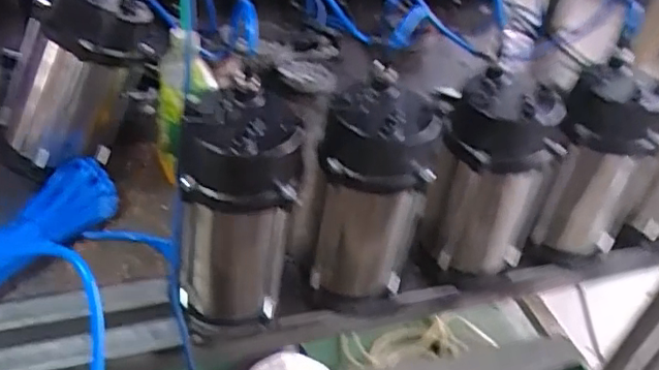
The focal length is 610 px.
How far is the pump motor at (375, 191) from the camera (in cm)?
67.4
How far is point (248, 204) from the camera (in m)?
0.593
